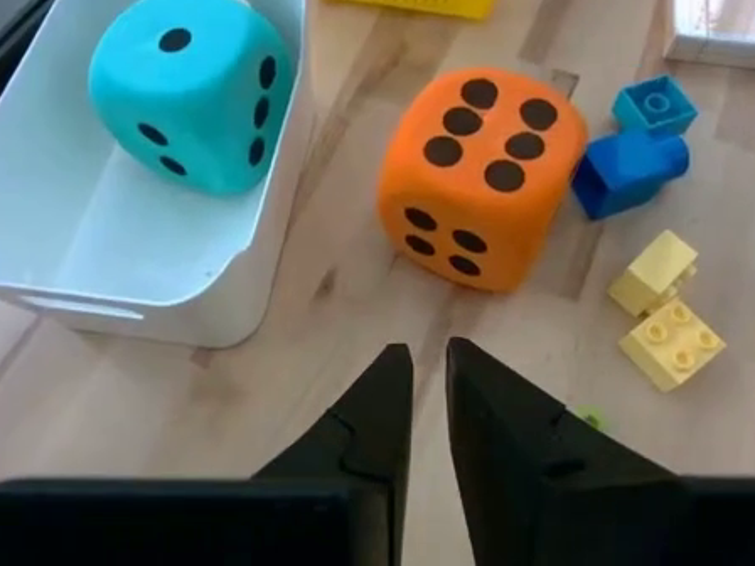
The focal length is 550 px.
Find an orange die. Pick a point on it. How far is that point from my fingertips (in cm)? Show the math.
Where the fingertips would meet: pixel (427, 363), depth ≈ 11.0 cm
Orange die: pixel (482, 181), depth ≈ 22.4 cm
Ahead = object depth - fingertip depth = 22.4 - 11.0 = 11.4 cm
Right of the fingertips ≈ 3.3 cm
Down from the fingertips ≈ -5.5 cm
Total distance = √(ahead² + right² + down²) = √(11.4² + 3.3² + (-5.5)²) = 13.1 cm
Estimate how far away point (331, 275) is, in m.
0.303
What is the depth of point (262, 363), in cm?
28.4
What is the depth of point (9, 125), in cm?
27.2
